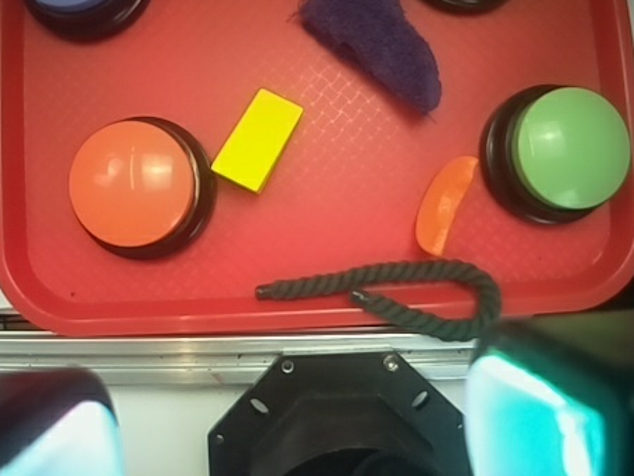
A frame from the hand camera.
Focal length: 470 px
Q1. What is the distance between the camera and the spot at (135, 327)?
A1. about 10.9 inches

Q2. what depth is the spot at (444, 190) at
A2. about 11.0 inches

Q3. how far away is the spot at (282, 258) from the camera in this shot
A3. about 11.4 inches

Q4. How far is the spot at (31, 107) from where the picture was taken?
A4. about 11.1 inches

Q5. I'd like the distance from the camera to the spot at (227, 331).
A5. about 11.2 inches

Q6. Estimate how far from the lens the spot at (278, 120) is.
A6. about 11.0 inches

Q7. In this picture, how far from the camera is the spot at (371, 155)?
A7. about 11.6 inches

